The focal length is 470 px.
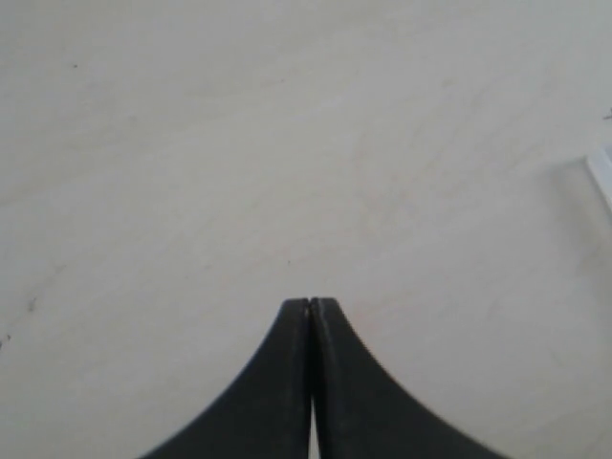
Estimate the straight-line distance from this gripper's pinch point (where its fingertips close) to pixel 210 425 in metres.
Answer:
0.06

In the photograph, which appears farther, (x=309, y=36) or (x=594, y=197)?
(x=309, y=36)

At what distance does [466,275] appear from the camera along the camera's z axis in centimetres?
22.0

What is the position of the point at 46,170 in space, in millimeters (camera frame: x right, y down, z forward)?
(-136, -20, 251)

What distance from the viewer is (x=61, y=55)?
0.867 ft

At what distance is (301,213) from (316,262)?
2.5 centimetres

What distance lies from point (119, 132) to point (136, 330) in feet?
0.34

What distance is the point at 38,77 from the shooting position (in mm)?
263

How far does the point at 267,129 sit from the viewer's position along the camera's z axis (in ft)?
0.80

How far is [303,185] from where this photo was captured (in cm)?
23.6

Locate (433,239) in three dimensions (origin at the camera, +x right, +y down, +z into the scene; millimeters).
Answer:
(62, 15, 225)

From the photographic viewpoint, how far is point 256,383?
0.256ft

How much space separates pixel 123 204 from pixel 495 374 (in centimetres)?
19.6

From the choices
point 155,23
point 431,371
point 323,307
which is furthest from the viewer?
point 155,23

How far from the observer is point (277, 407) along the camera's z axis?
7.1 cm

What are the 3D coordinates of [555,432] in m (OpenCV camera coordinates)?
(0.108, 0.096, 0.204)

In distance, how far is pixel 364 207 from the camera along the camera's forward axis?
231 mm

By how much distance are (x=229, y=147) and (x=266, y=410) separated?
0.19 m

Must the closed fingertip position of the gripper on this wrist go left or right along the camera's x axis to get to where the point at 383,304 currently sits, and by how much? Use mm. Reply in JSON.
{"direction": "right", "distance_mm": 36}

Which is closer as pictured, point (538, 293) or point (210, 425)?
point (210, 425)

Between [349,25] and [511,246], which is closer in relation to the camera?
[511,246]

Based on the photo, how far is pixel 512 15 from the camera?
245mm

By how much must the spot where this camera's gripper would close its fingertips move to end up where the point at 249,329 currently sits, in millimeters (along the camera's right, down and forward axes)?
(-28, 26, 104)

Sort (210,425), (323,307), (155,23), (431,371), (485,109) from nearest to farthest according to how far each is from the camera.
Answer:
1. (210,425)
2. (323,307)
3. (431,371)
4. (485,109)
5. (155,23)

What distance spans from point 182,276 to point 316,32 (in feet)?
0.48

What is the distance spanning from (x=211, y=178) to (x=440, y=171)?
115mm

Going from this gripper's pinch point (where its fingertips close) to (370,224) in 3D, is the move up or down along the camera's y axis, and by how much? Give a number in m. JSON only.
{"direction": "up", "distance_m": 0.024}
